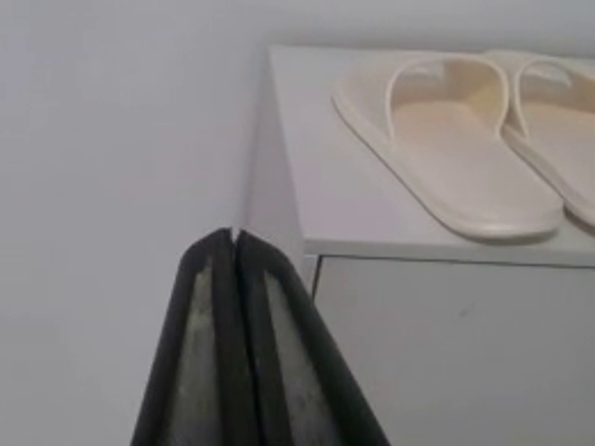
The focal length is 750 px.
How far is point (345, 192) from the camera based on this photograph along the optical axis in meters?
0.35

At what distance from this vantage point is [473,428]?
396 mm

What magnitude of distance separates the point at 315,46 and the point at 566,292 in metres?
0.26

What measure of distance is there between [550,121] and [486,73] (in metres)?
0.04

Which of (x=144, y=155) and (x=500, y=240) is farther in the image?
(x=144, y=155)

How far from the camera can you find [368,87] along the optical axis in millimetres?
410

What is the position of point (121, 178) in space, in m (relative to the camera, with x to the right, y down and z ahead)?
(-0.135, -0.034, 0.558)

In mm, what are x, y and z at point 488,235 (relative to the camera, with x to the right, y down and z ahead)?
(78, 6, 325)

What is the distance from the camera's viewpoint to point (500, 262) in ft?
1.10

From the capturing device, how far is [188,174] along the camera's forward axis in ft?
1.84

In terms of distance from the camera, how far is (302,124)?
403 millimetres

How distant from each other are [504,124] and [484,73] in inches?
1.06

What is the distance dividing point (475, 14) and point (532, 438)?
0.936ft

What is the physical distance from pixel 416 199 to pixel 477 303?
2.13 inches

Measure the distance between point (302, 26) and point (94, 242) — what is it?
0.23 metres

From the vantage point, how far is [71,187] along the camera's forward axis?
0.56 metres

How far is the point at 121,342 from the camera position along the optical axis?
2.113ft

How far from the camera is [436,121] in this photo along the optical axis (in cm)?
38.8

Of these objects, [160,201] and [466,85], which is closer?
[466,85]

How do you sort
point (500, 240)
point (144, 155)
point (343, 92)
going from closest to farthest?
point (500, 240), point (343, 92), point (144, 155)

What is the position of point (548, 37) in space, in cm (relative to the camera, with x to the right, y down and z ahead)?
(16.8, -12.6, 55.4)

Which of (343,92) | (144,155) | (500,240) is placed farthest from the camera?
(144,155)
